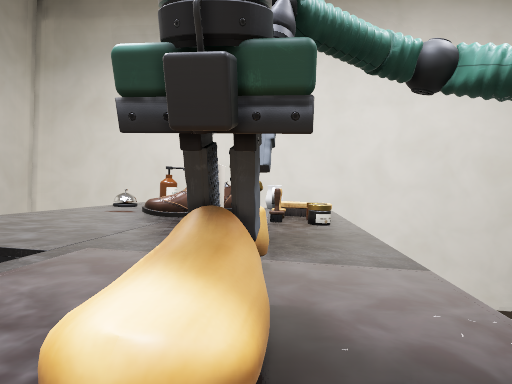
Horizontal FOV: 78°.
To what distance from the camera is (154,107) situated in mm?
175

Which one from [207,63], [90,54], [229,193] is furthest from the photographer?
[90,54]

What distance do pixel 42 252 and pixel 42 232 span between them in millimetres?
172

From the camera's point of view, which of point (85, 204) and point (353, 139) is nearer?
point (353, 139)

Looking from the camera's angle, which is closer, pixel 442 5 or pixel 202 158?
pixel 202 158

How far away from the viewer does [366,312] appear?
21.7 centimetres

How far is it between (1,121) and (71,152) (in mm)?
595

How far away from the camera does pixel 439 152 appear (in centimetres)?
269.7

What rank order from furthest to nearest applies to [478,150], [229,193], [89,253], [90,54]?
[90,54] → [478,150] → [229,193] → [89,253]

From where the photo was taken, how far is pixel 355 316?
0.688 ft

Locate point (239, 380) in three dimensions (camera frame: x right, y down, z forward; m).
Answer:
(-0.005, 0.053, 0.088)

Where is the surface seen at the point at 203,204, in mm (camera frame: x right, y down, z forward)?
(-33, 8, 200)

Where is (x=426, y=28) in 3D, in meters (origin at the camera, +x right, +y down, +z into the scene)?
(1.464, -1.404, 2.699)

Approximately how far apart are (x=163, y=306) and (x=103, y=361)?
23mm

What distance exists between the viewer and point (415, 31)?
271.0 cm

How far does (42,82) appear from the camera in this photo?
3.153 m

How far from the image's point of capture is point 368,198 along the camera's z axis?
2774 mm

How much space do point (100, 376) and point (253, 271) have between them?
82mm

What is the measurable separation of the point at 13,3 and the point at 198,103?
12.827ft

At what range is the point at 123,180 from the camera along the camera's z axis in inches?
120.37

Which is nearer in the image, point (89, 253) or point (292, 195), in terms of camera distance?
point (89, 253)

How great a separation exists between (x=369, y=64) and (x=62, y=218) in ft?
2.386

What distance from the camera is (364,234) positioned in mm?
658
